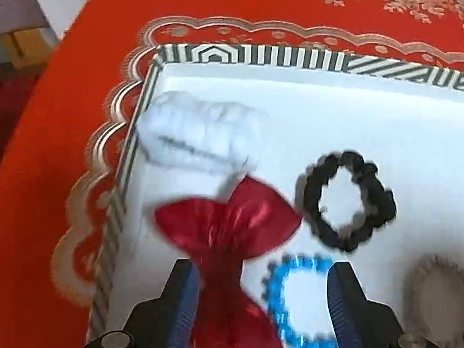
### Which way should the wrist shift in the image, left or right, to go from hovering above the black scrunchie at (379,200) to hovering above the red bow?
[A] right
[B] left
B

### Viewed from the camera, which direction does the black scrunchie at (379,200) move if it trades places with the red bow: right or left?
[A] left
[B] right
A

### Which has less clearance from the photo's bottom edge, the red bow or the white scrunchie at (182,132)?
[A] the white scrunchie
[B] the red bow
B

